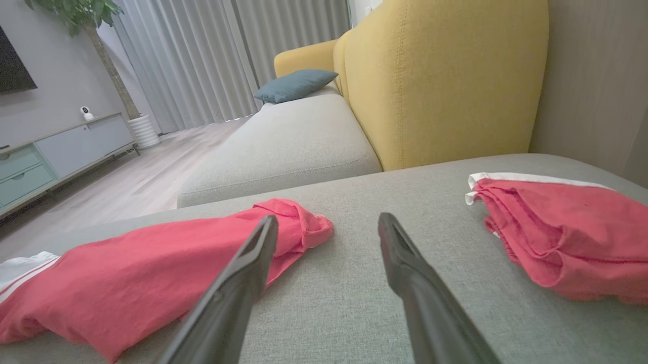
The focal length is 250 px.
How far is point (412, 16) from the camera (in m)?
0.427
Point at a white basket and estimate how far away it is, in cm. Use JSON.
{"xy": [147, 138], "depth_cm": 300.9}
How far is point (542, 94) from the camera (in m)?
0.480
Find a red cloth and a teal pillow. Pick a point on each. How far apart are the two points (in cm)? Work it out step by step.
Red cloth: pixel (124, 282), depth ≈ 21.5 cm
Teal pillow: pixel (291, 87), depth ≈ 158.0 cm
Difference in the image plane ≈ 80.6 cm
Depth difference = 158.0 - 21.5 = 136.5 cm
Distance = √(difference in the image plane² + depth difference²) = √(80.6² + 136.5²) = 158.5 cm
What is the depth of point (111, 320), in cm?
20.1
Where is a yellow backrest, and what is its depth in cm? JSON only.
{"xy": [439, 58], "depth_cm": 44.2}
